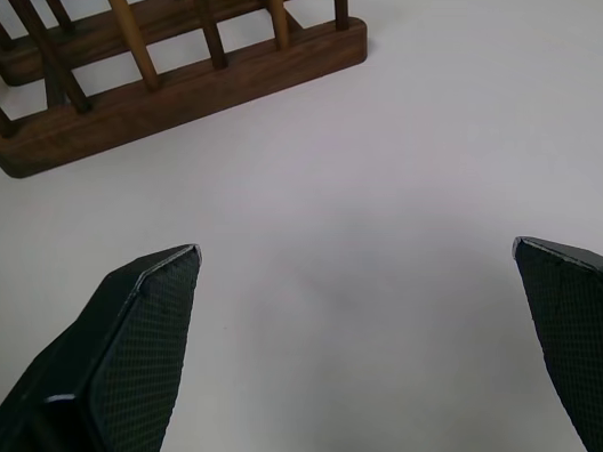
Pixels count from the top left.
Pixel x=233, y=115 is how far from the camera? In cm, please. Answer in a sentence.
The distance between the lens and pixel x=233, y=115 is 25.7 centimetres.
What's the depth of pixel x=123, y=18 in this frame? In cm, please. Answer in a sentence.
Looking through the camera, pixel x=123, y=18 is about 20.0 centimetres away.
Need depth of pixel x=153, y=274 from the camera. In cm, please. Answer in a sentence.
Pixel x=153, y=274 is at a depth of 7.8 centimetres.
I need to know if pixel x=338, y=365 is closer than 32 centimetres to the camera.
yes
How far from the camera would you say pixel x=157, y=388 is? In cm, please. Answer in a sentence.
In camera coordinates, pixel x=157, y=388 has a depth of 7.5 centimetres.
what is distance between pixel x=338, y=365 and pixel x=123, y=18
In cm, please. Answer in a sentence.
The vector from pixel x=338, y=365 to pixel x=123, y=18 has a length of 17.3 centimetres.
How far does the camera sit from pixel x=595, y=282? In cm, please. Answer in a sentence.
Pixel x=595, y=282 has a depth from the camera of 7.1 centimetres.
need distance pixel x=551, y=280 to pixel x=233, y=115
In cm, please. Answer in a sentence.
From pixel x=551, y=280 to pixel x=233, y=115 it is 20.6 centimetres.
